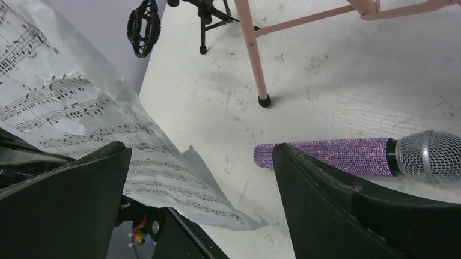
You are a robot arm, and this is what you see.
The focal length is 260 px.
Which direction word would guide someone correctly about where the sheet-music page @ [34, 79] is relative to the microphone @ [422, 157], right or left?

left

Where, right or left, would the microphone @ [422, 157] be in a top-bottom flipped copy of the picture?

right

